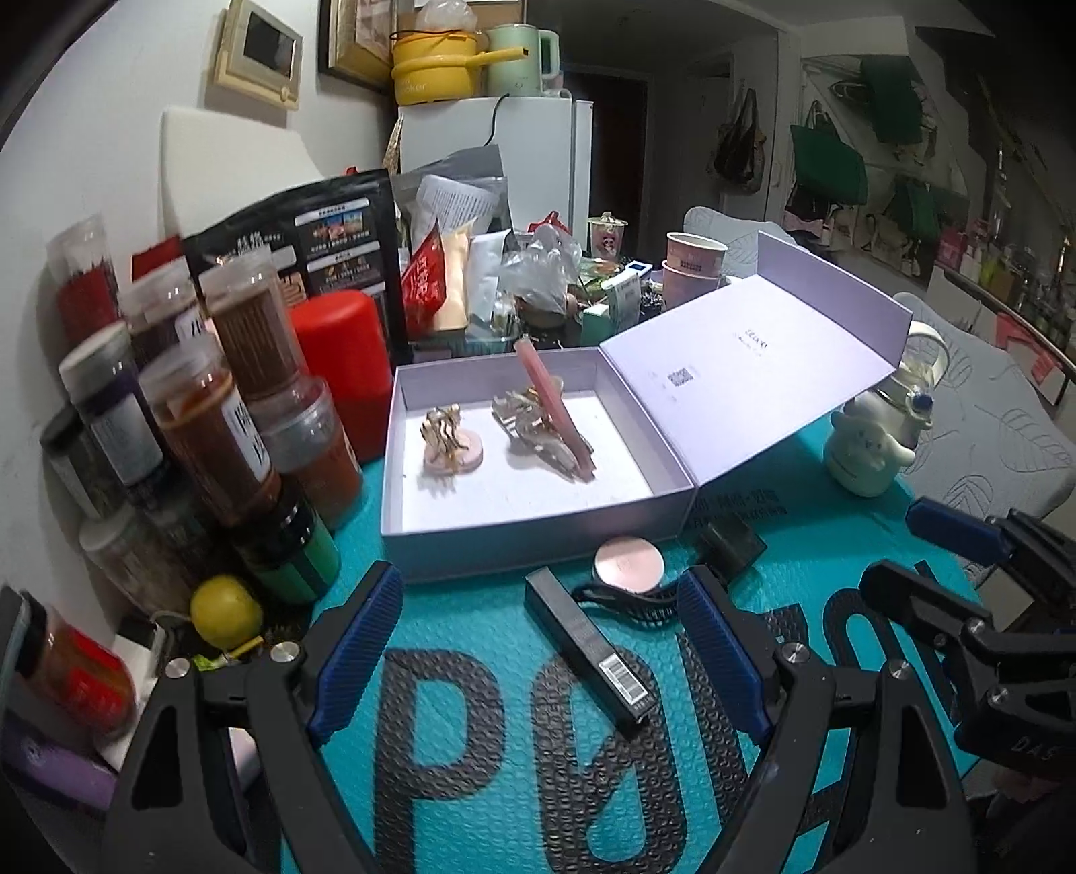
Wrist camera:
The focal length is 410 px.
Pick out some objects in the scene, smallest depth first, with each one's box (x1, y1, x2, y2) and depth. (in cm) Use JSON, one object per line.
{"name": "spice jar", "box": [140, 333, 280, 527], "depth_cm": 16.8}
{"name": "yellow lemon", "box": [190, 575, 263, 651], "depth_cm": 20.8}
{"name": "spice jar", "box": [199, 246, 306, 401], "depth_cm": 21.4}
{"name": "small black box", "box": [525, 567, 658, 727], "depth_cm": 22.0}
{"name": "spice jar", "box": [231, 481, 341, 604], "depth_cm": 23.5}
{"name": "spice jar", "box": [251, 376, 362, 531], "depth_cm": 26.5}
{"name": "pink round disc", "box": [593, 537, 664, 594], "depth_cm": 27.5}
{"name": "spice jar", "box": [291, 291, 393, 462], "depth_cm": 30.8}
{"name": "lavender gift box", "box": [381, 234, 911, 582], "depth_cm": 34.1}
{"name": "pink round disc", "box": [424, 429, 484, 475], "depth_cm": 36.6}
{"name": "pink paper cup", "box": [666, 232, 728, 278], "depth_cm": 46.8}
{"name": "pink paper cup", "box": [662, 260, 720, 309], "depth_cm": 50.2}

